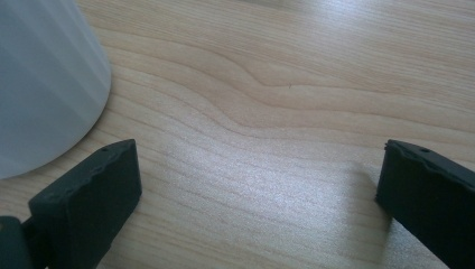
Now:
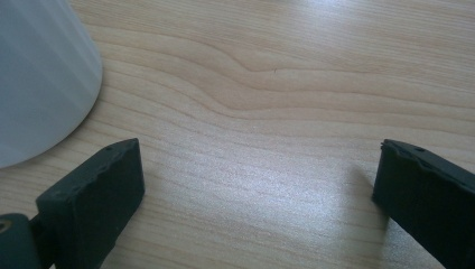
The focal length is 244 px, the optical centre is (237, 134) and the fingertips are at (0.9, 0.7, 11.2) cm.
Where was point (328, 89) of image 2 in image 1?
[346, 109]
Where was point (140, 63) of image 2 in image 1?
[150, 71]
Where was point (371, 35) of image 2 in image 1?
[394, 52]
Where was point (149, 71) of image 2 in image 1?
[159, 80]
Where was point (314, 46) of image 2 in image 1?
[332, 61]
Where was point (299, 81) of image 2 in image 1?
[315, 99]
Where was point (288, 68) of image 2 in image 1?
[304, 85]
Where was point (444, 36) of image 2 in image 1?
[472, 56]
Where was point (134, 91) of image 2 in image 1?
[143, 101]
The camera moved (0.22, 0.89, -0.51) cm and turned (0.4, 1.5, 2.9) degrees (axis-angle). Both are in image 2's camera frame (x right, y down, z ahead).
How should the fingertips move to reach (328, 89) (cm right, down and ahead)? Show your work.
In image 1: (346, 109)
Lens distortion: small
Corrected for the turn = (346, 109) rotated by (-0.4, -1.5, -2.9) degrees = (337, 106)
Parallax in y = 106 - 89 = 17 px
Pixels from centre = 106 - 134 = -28 px
Depth = (focal length · move down - pixels from centre · move ahead) / parallax = (244 · 0.89 - (-28) · (-0.51)) / 17 = (217.16 - 14.28) / 17 = 202.88 / 17 = 11.9 cm
Right of the camera = (x - centre x) · depth / focal length = (328 - 237) · 11.9 / 244 = 4.4 cm
Down from the camera = (y - centre y) · depth / focal length = (89 - 134) · 11.9 / 244 = -2.2 cm
From the fingertips = (right, down, depth) - fingertips = (4.4, -2.2, 11.9) - (0.9, 0.7, 11.2) = (3.5, -2.9, 0.7) cm
Would the fingertips close on that exact spot? no
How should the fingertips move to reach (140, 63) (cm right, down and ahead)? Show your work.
In image 1: (150, 71)
Lens distortion: small
Corrected for the turn = (150, 71) rotated by (-0.4, -1.5, -2.9) degrees = (140, 77)
Parallax in y = 77 - 63 = 14 px
Pixels from centre = 77 - 134 = -57 px
Depth = (focal length · move down - pixels from centre · move ahead) / parallax = (244 · 0.89 - (-57) · (-0.51)) / 14 = (217.16 - 29.07) / 14 = 188.09 / 14 = 13.4 cm
Right of the camera = (x - centre x) · depth / focal length = (140 - 237) · 13.4 / 244 = -5.3 cm
Down from the camera = (y - centre y) · depth / focal length = (63 - 134) · 13.4 / 244 = -3.9 cm
From the fingertips = (right, down, depth) - fingertips = (-5.3, -3.9, 13.4) - (0.9, 0.7, 11.2) = (-6.2, -4.6, 2.2) cm
Would the fingertips close on that exact spot? no
